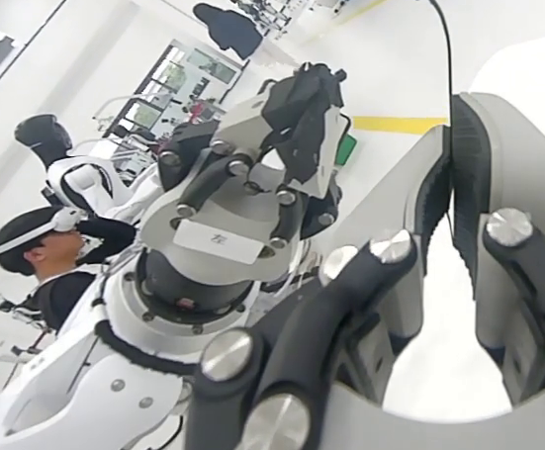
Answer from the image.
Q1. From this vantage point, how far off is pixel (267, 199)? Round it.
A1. Roughly 0.2 meters.

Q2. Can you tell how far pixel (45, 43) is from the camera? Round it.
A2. Roughly 6.5 meters.

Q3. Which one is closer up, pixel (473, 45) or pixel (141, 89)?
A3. Pixel (473, 45).

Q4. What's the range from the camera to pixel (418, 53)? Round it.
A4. Roughly 2.6 meters.

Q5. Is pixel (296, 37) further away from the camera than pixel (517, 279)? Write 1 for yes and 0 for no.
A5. 1

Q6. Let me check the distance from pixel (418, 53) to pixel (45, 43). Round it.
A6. Roughly 5.4 meters.

